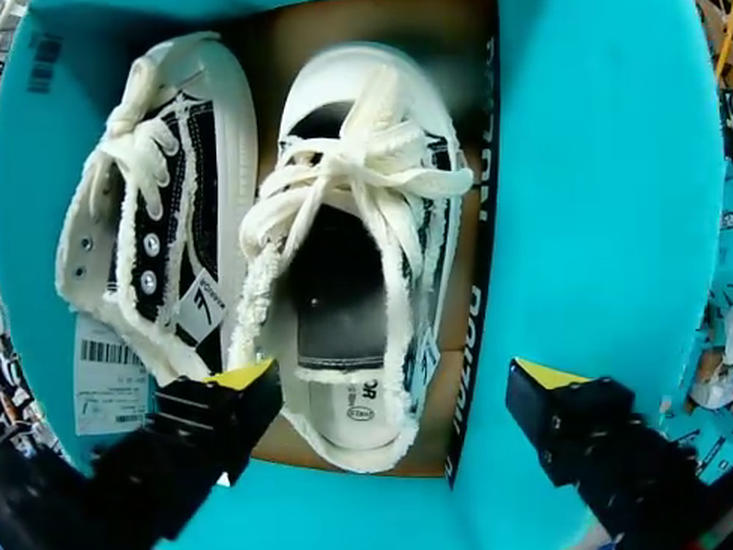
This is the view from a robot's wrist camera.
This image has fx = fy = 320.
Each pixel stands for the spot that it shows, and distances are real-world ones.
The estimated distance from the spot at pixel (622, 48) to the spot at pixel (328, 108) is 0.115 m.
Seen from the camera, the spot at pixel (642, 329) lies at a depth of 0.057 m.
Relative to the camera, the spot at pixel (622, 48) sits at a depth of 0.048 m.
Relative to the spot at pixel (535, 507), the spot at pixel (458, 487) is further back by 0.107 m.
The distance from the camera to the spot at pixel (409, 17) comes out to 0.150 m.
